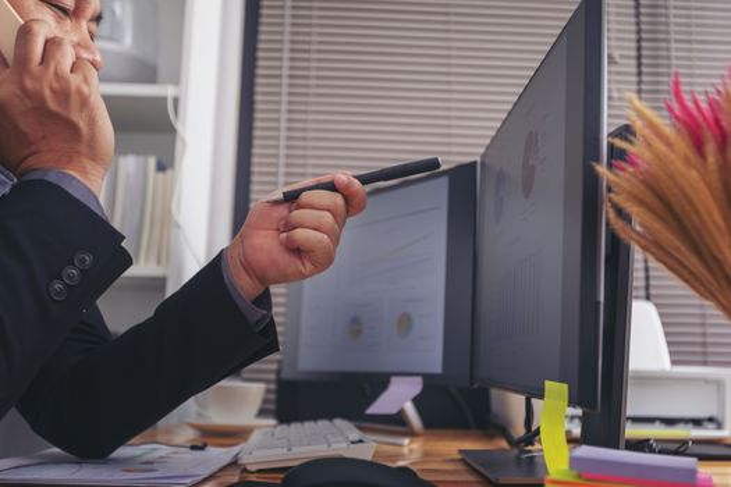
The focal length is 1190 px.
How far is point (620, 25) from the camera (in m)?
2.420
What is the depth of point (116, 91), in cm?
193.9
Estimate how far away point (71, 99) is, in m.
1.104
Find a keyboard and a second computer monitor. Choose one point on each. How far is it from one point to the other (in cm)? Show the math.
Keyboard: at (304, 444), depth ≈ 130.3 cm
Second computer monitor: at (394, 288), depth ≈ 172.2 cm
Offset in the image plane ≈ 18.9 cm
Depth offset = 172.2 - 130.3 = 41.9 cm
Distance = sqrt(offset in the image plane^2 + depth offset^2) = sqrt(18.9^2 + 41.9^2) = 46.0 cm
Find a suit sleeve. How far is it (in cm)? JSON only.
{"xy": [145, 366], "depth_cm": 128.5}
